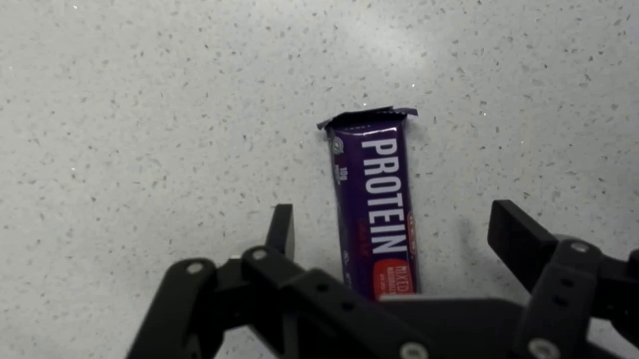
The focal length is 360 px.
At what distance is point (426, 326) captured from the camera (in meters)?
0.085

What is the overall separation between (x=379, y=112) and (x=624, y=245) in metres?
0.145

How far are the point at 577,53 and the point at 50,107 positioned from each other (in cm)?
28.7

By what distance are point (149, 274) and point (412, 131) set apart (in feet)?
0.549

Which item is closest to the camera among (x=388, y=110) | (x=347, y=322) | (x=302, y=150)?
(x=347, y=322)

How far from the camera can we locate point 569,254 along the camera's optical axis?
0.355ft

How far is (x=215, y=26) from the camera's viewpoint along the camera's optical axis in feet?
0.654

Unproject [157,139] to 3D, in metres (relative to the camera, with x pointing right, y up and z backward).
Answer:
(-0.092, 0.020, -0.204)

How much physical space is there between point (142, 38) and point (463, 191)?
195 mm

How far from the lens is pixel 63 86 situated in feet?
0.677

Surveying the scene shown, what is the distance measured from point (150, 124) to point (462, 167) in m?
0.172

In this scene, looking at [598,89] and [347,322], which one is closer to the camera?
[347,322]

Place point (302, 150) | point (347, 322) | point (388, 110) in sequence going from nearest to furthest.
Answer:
point (347, 322) → point (388, 110) → point (302, 150)

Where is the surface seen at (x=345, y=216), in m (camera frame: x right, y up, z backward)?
(0.012, -0.021, -0.184)

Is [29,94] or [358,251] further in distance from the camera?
[29,94]

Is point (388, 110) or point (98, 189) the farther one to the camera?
point (98, 189)

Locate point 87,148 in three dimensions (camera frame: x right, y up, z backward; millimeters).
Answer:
(-133, 15, -207)

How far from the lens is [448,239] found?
195mm

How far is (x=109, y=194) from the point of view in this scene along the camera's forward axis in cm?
20.7

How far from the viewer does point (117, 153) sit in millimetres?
206

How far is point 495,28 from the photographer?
0.189 m

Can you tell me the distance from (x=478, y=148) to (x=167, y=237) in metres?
0.177

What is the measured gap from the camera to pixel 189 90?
0.202m
